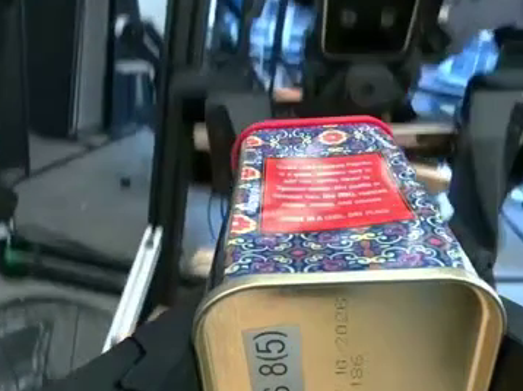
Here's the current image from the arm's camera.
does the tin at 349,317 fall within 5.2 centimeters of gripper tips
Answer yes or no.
Yes.
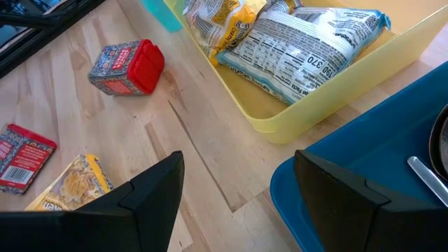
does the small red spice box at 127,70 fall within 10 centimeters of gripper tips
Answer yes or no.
No.
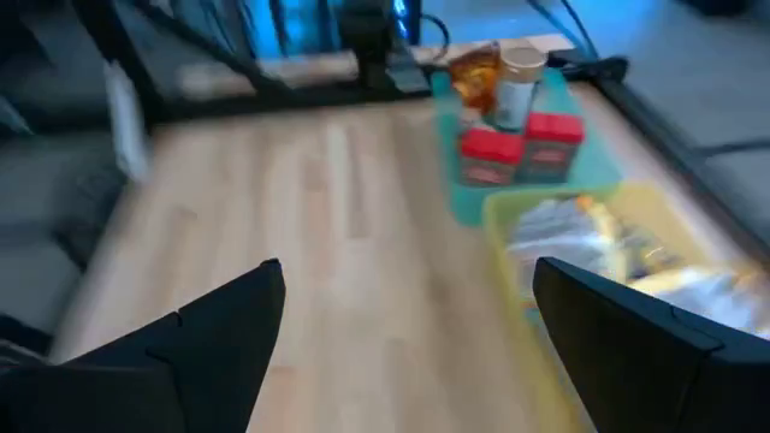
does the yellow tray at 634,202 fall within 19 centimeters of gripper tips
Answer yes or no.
No.
